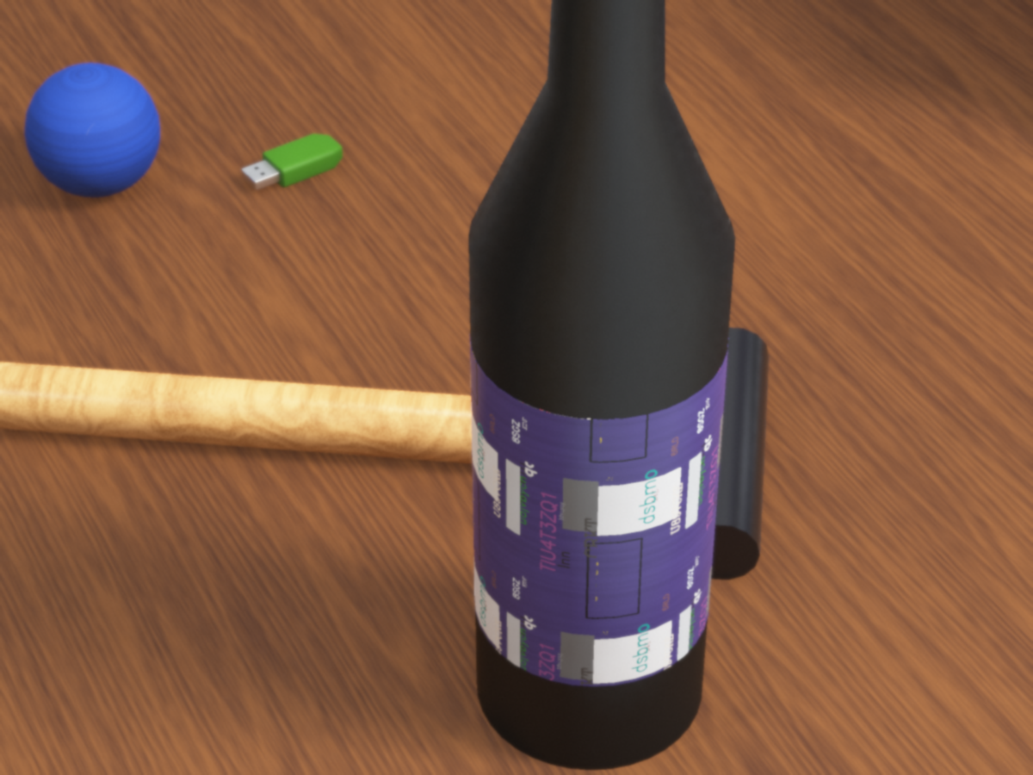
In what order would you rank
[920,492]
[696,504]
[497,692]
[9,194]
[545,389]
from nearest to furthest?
[545,389] < [696,504] < [497,692] < [920,492] < [9,194]

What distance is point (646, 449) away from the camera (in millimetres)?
660

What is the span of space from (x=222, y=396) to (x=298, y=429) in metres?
0.031

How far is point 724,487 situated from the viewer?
0.811m

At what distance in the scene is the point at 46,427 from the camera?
2.830 feet

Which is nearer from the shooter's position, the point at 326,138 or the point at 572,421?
the point at 572,421

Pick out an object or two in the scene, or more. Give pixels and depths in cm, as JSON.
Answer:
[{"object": "plug", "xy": [294, 162], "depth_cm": 99.4}]

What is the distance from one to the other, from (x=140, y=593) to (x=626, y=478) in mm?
222

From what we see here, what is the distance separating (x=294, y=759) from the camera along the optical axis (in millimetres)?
750

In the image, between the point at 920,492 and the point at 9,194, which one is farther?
the point at 9,194

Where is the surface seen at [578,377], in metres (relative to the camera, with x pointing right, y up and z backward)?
(0.017, 0.003, -0.641)

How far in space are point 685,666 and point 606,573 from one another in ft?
0.208

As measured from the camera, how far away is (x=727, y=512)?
80.1 centimetres

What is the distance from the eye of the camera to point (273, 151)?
100.0 cm

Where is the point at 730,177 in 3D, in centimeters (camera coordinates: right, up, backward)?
(9.3, 9.1, -100.2)

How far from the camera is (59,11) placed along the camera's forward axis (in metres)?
1.109

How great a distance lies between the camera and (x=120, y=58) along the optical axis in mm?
1077

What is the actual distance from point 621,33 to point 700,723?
26.4cm
